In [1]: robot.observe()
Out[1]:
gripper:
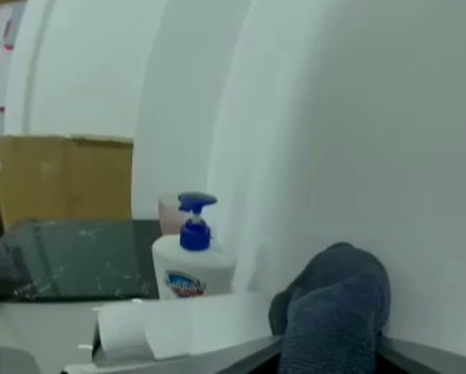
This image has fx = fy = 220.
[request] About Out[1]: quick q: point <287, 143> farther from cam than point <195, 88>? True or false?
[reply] False.
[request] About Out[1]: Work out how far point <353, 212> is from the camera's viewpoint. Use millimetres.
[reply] 120 millimetres.
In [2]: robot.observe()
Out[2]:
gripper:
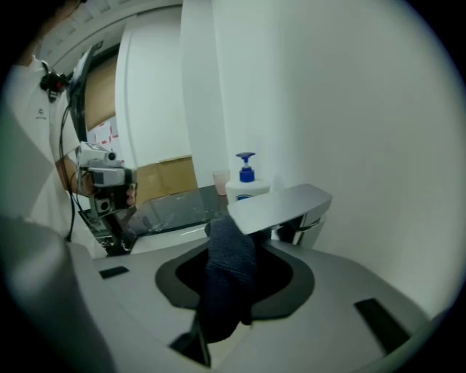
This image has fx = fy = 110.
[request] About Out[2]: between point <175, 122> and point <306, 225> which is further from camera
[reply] Point <175, 122>.
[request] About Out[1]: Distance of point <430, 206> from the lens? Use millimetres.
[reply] 69 millimetres.
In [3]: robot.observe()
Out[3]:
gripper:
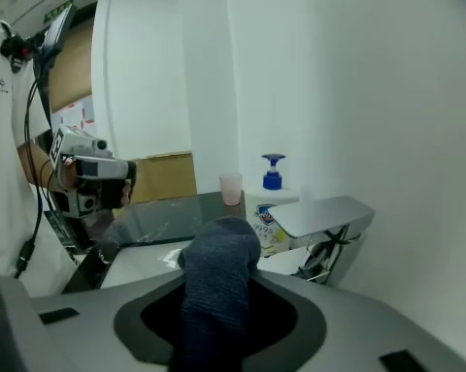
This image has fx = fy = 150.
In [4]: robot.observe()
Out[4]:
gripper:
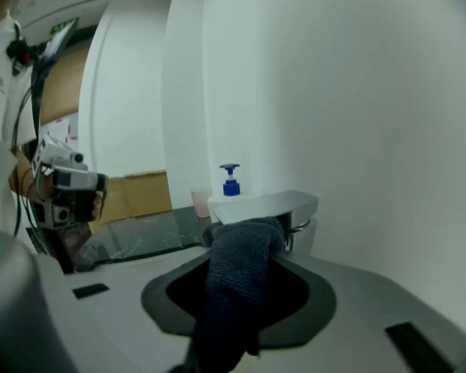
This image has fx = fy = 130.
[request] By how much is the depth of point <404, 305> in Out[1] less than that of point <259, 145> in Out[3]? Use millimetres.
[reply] 380 millimetres.
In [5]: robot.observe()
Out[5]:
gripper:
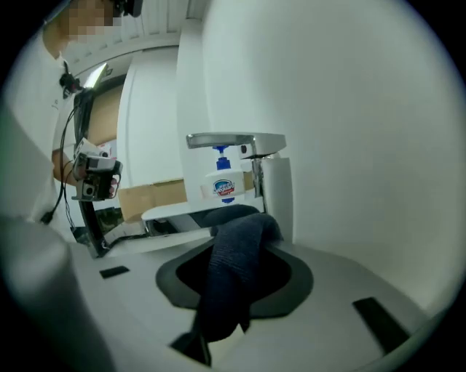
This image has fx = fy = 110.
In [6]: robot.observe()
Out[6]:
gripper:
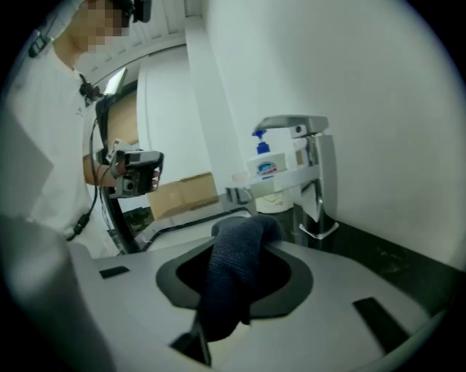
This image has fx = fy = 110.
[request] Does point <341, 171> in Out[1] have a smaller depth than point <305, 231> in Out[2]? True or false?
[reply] False.
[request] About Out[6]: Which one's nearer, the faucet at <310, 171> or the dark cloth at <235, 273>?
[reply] The dark cloth.
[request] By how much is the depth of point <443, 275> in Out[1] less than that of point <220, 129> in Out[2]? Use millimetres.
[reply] 500 millimetres.
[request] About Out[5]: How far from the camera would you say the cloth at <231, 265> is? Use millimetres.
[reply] 69 millimetres.
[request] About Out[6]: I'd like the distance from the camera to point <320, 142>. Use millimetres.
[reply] 106 millimetres.
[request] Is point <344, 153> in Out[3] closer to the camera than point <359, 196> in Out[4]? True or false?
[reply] False.
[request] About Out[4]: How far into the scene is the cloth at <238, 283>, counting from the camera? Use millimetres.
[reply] 66 millimetres.
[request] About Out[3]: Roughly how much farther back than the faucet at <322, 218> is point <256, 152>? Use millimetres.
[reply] 380 millimetres.
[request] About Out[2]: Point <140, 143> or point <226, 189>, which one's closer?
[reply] Point <226, 189>.
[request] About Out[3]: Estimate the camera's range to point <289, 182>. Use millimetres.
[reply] 328 millimetres.
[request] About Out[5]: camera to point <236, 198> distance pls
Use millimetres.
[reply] 216 millimetres.
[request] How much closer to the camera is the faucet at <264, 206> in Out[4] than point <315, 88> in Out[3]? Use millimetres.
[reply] 86 millimetres.
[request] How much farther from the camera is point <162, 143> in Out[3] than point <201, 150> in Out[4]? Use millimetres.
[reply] 224 millimetres.
